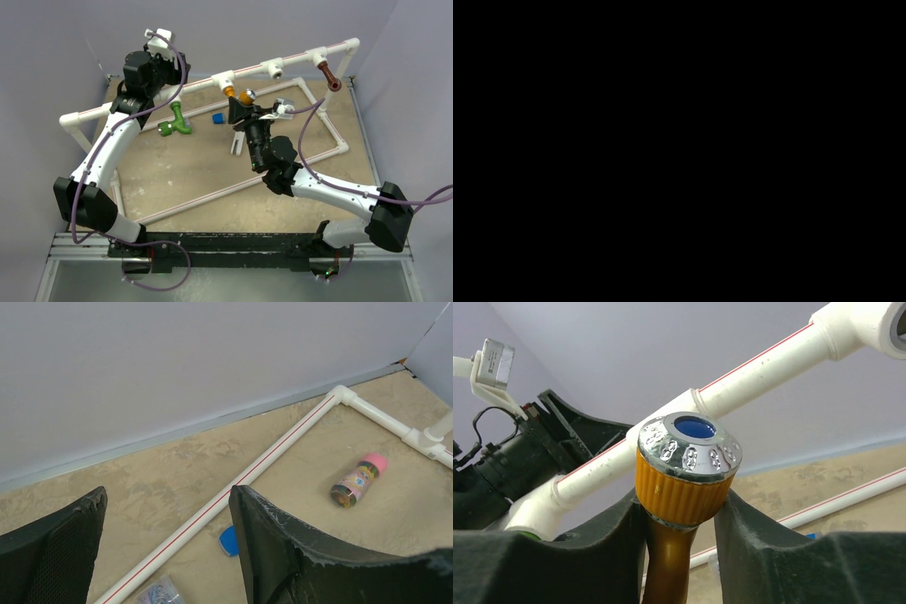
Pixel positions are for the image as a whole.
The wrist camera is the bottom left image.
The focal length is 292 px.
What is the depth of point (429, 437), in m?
0.547
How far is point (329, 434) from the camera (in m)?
0.604
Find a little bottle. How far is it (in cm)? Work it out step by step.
Pixel: (356, 482)
Endpoints: (350, 472), (367, 487)
Size in pixels = sqrt((367 - 350)^2 + (487 - 472)^2) = 23 px
Actual size ≈ 3.8 cm
Depth = focal length * actual size / size in pixels = 292 * 3.8 / 23 = 48.2 cm
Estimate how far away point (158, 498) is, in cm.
52.3
